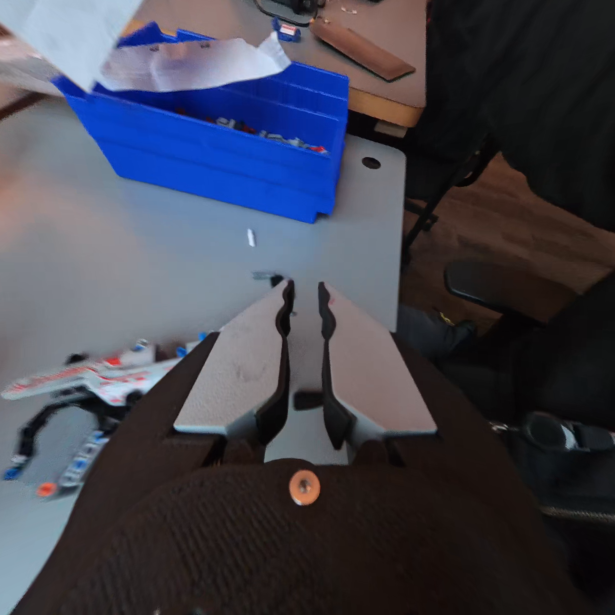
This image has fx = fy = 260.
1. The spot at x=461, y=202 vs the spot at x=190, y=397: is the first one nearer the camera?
No.
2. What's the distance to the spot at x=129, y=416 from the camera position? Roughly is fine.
7 cm.
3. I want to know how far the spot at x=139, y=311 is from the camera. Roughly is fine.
26 cm.
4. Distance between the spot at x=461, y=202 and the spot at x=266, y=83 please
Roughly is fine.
170 cm.
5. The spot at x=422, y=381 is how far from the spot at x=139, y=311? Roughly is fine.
27 cm.
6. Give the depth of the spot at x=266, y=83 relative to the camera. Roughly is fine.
38 cm.
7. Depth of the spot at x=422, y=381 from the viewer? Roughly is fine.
8 cm.
